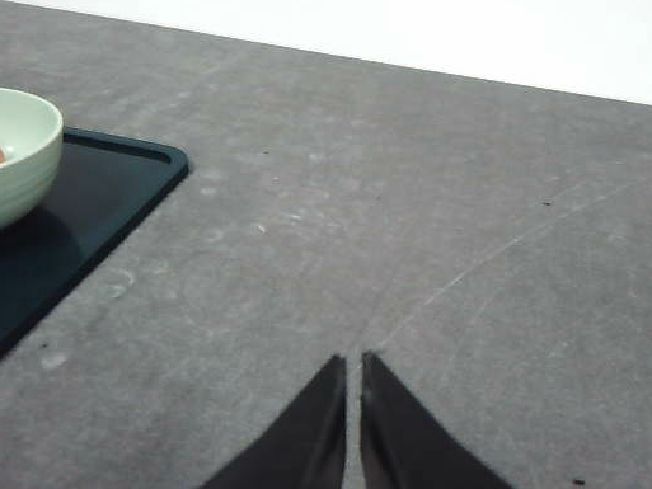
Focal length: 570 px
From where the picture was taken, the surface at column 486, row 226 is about 40.4 cm away.
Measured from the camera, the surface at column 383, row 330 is 30.8 cm away.
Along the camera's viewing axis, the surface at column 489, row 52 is 67.0 cm out.
